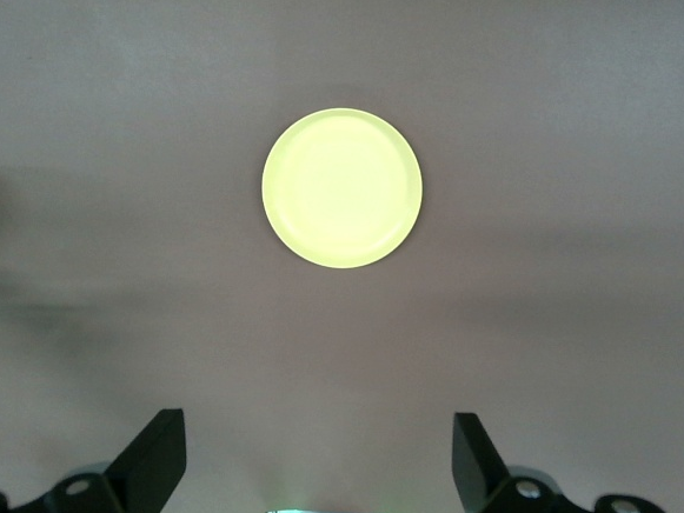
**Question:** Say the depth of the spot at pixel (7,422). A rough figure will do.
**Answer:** Approximately 65 cm.

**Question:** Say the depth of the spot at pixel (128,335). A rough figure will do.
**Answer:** Approximately 60 cm.

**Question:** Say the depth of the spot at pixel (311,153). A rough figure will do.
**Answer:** Approximately 53 cm.

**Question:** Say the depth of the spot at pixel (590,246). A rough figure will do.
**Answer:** Approximately 54 cm.

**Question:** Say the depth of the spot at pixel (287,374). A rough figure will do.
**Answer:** Approximately 61 cm.

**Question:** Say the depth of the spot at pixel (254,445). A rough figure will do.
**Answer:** Approximately 64 cm.

